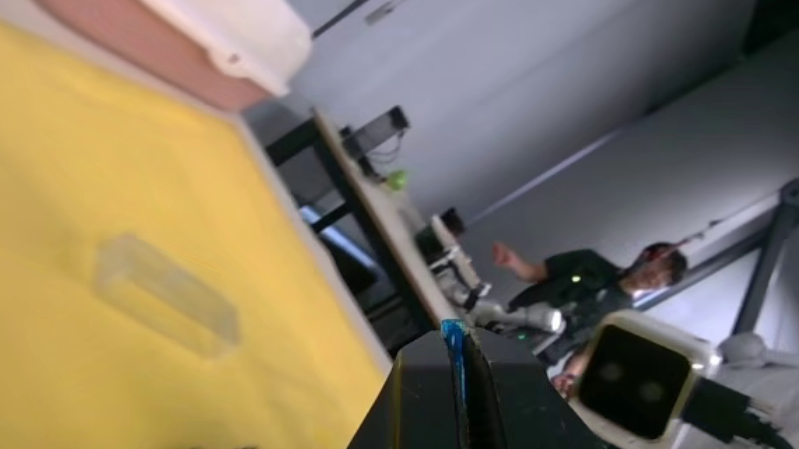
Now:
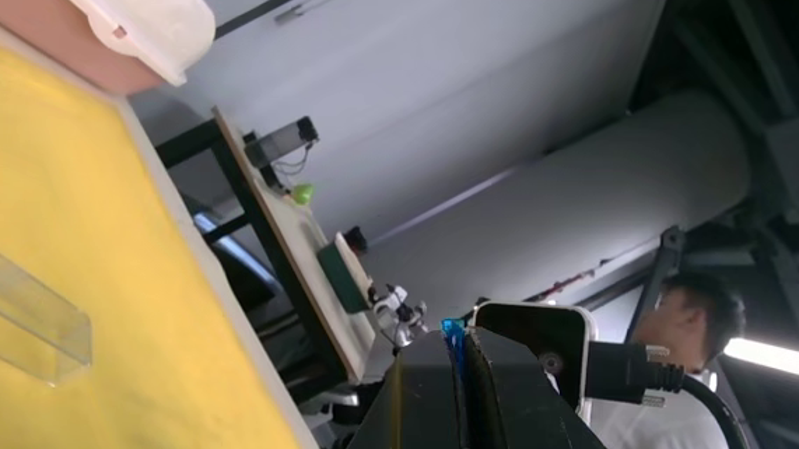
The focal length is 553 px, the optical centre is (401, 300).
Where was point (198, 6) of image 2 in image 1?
[297, 26]
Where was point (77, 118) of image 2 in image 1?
[205, 138]
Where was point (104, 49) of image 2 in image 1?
[221, 75]
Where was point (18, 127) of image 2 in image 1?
[165, 154]
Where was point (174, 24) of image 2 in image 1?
[276, 43]
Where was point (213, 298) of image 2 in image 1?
[325, 285]
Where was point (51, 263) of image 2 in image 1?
[200, 264]
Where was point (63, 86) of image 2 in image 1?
[192, 112]
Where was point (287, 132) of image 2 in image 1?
[380, 122]
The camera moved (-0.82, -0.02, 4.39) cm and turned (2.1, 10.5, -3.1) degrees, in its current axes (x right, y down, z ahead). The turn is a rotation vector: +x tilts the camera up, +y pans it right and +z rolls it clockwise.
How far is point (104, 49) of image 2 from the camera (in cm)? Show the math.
Same point in image 1: (221, 75)
Lens distortion: small
Corrected for the turn = (221, 75) rotated by (-2.1, -10.5, 3.1) degrees = (117, 69)
Disparity in y = 69 − 49 = 20 px
Pixels from centre = 69 − 300 = -231 px
Depth = (focal length × move down − pixels from centre × move ahead) / disparity = (553 × (-0.02) − (-231) × 4.39) / 20 = (-11.06 − (-1014.09)) / 20 = 1003.03 / 20 = 50.2 cm
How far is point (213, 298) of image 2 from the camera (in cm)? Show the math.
Same point in image 1: (325, 285)
Lens distortion: small
Corrected for the turn = (325, 285) rotated by (-2.1, -10.5, 3.1) degrees = (218, 298)
Disparity in x = 218 − 213 = 5 px, too small to triangulate
Estimated depth ≈ 56.5 cm
